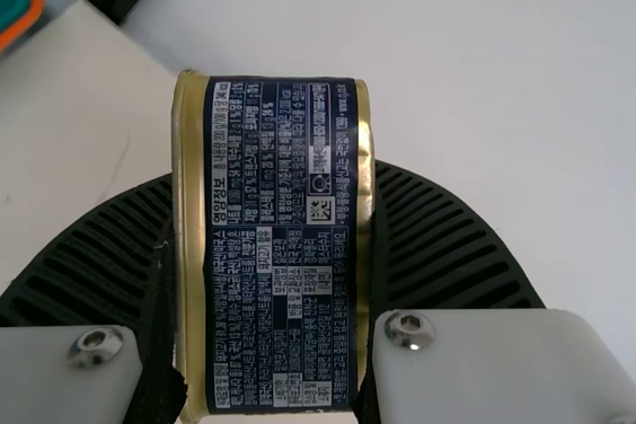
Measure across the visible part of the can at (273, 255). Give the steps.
True span ≈ 8.1 cm
Edge pixels: (273, 78), (273, 412)
Apparent span = 412 - 78 = 334 px
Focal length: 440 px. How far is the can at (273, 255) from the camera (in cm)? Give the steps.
Depth = focal length * true span / apparent span = 440 * 8.1 / 334 = 10.7 cm
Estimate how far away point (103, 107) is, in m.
0.399
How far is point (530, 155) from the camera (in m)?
0.542
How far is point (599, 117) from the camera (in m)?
0.491
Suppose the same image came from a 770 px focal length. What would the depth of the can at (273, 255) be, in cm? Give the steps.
Depth = focal length * true span / apparent span = 770 * 8.1 / 334 = 18.7 cm
